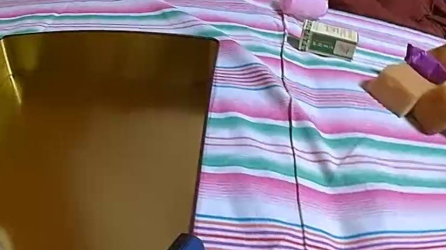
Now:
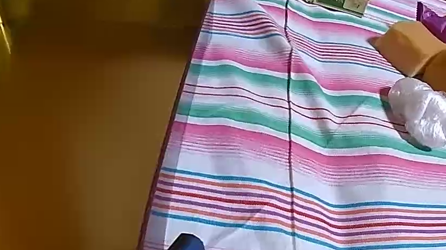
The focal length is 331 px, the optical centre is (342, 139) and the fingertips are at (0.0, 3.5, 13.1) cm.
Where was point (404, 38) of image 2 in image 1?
[393, 81]
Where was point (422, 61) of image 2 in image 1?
[411, 102]
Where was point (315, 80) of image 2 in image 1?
[314, 126]
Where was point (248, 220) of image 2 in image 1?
out of view
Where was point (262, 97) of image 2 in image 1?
[268, 145]
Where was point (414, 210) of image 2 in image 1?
[411, 236]
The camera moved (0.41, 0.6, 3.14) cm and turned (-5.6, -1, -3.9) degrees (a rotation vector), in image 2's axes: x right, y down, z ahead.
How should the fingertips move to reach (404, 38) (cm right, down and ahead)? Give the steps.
Same point in image 1: (393, 81)
Lens distortion: too large to triangulate
Depth by eye ≈ 32.2 cm
Right of the camera ≈ 6.3 cm
Down from the camera ≈ -10.3 cm
From the fingertips = (right, down, depth) - fingertips = (6.3, -10.3, 32.2) - (0.0, 3.5, 13.1) = (6.3, -13.8, 19.1) cm
Would closing now pinch that exact spot? no
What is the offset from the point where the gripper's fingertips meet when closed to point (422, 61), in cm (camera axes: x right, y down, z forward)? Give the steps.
Same point in image 1: (411, 102)
Lens distortion: too large to triangulate
Depth by eye ≈ 32.0 cm
Right of the camera ≈ 8.1 cm
Down from the camera ≈ -7.8 cm
From the fingertips = (right, down, depth) - fingertips = (8.1, -7.8, 32.0) - (0.0, 3.5, 13.1) = (8.1, -11.3, 18.9) cm
Would closing now pinch that exact spot? no
